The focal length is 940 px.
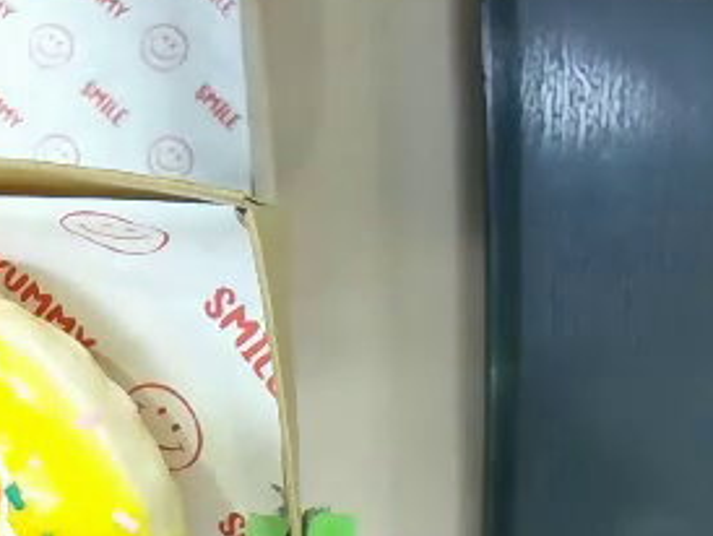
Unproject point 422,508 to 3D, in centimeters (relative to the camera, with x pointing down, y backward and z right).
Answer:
(10.6, -40.9, 3.0)

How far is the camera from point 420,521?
1.348ft

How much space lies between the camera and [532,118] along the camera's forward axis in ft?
1.18

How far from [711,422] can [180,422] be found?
12.43 inches

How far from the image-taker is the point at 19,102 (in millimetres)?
352

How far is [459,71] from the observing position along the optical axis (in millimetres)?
356

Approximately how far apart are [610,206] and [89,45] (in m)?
0.21

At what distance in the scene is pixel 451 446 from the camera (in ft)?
1.31

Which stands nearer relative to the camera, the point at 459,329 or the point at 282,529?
the point at 282,529

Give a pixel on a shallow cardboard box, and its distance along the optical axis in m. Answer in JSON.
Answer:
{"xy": [219, 277], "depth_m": 0.139}

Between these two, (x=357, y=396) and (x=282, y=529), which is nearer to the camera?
(x=282, y=529)

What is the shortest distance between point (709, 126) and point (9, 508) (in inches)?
12.30

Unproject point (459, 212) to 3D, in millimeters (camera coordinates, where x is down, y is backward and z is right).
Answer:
(-22, -371, 41)

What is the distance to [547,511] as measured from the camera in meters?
0.41

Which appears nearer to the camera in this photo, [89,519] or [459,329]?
[89,519]

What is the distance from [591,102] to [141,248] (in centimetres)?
26.0

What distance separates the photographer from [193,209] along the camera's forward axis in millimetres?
136

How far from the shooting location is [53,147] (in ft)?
1.17
